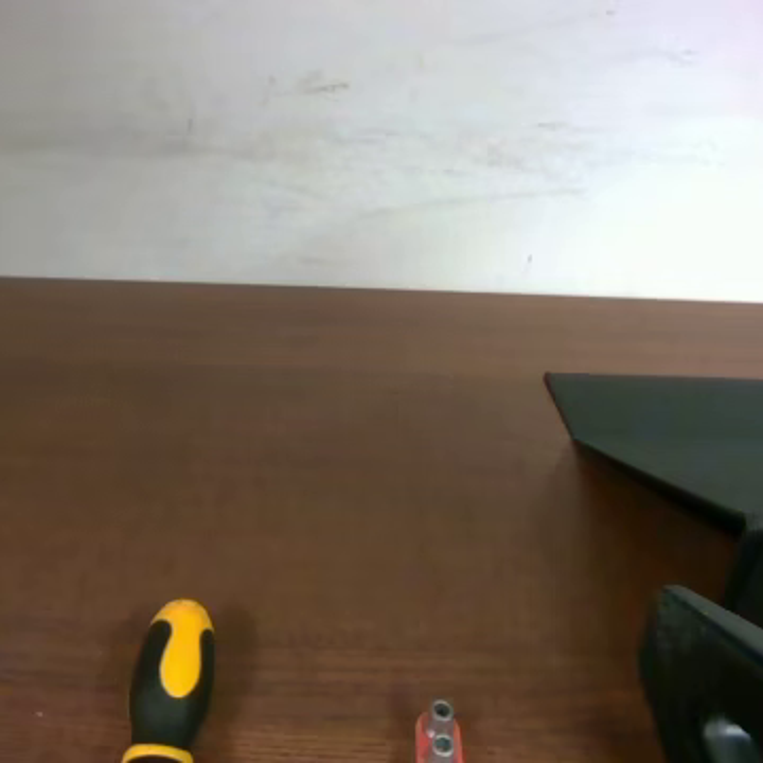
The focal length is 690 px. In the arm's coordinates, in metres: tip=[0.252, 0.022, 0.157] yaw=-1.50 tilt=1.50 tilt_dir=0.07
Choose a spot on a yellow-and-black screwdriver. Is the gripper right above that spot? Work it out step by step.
Yellow-and-black screwdriver: pixel (174, 668)
Spot straight below the gripper: below the image
Offset right in the image ≈ -0.050 m
Offset up in the image ≈ 0.096 m
Image right, in the arm's axes = (cos(yaw), sin(yaw)) = (cos(-1.50), sin(-1.50)) = (0.071, -0.997)
Image up, in the arm's axes = (-sin(yaw), cos(yaw)) = (0.997, 0.071)
Move = offset right × image right + offset up × image up = -0.050 × (0.071, -0.997) + 0.096 × (0.997, 0.071) = (0.092, 0.057) m
Target = tip + move = (0.252, 0.022) + (0.092, 0.057) = (0.344, 0.079) m
Length of the move = √(0.092² + 0.057²) = 0.108 m
Lined up (within 0.02 m)? 0.108 ≥ 0.02, so no
